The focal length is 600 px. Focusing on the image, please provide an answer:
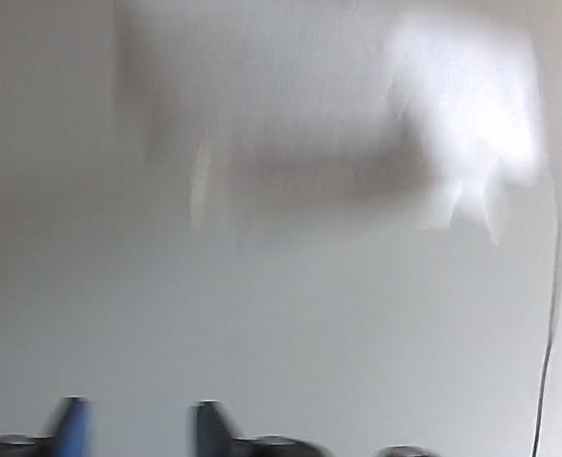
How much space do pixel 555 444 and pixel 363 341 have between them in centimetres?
32.1

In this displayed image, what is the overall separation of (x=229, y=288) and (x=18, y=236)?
28.7 cm

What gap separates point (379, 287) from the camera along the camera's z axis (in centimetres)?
73.8

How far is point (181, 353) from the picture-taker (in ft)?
2.48

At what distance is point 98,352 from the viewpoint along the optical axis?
0.76 m

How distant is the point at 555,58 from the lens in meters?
0.70

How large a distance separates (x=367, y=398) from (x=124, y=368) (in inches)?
12.44

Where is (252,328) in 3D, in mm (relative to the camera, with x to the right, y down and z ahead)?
(-34, 123, 748)

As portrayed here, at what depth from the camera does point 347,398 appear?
752 millimetres

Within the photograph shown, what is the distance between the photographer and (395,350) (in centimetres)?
74.5

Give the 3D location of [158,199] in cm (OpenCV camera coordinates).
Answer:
(-15.0, -3.6, 73.9)

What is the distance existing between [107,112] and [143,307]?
25.1 cm

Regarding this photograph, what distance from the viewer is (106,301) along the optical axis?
752 millimetres

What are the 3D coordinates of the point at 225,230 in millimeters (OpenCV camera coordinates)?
(-67, 2, 739)

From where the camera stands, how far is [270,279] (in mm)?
742

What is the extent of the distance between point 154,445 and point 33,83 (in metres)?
0.51

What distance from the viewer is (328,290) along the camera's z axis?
2.430 ft

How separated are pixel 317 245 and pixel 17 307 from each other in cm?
40.4
